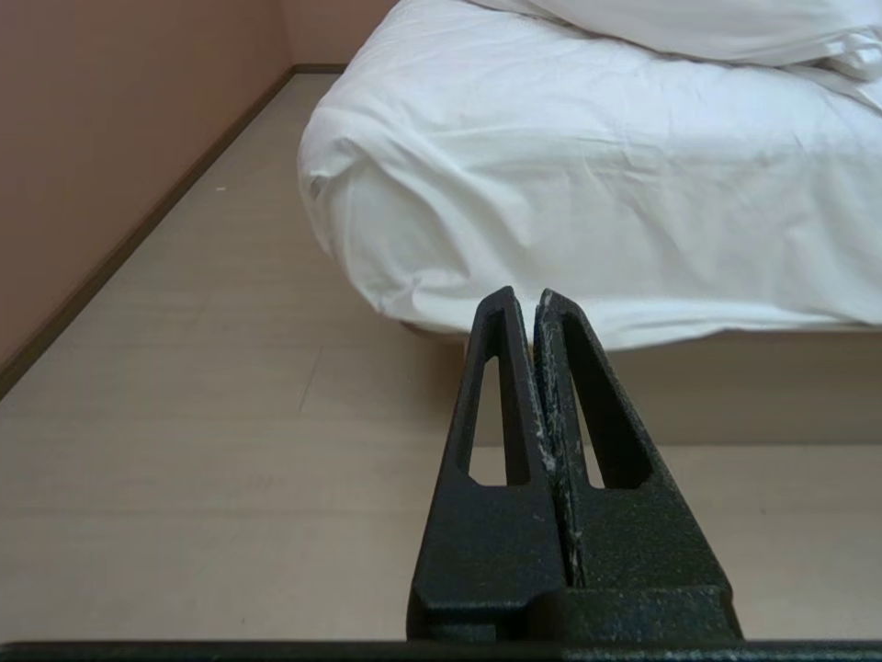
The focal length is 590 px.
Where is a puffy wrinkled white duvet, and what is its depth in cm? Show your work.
Position in the image: (534, 157)
Opposite edges: (682, 338), (695, 61)
Size in pixels = √((695 − 682)² + (338 − 61)²) = 277 px
True size ≈ 33.0 cm
Distance = focal length × true size / size in pixels = 590 × 33.0 / 277 = 70.3 cm
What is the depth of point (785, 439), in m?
0.98
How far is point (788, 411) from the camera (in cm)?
93.8
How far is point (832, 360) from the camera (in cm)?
86.8
